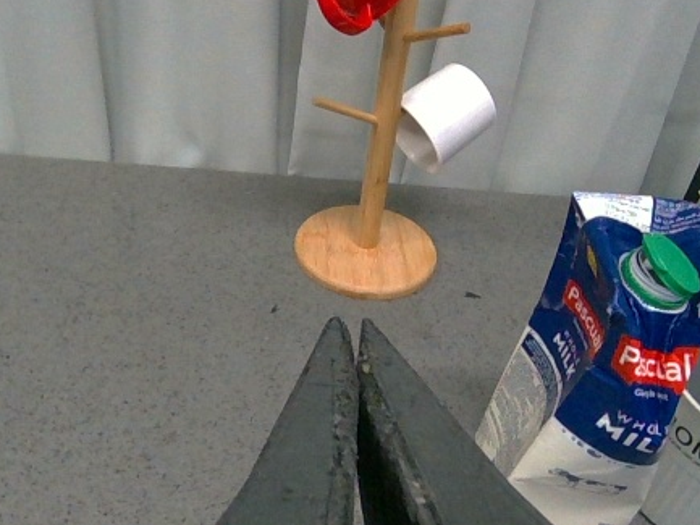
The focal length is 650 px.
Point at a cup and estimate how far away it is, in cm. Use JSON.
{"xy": [450, 107], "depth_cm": 50.6}
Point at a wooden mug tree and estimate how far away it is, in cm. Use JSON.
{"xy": [367, 252], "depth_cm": 57.8}
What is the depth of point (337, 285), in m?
0.542
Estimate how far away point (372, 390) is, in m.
0.082
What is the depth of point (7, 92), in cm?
67.9
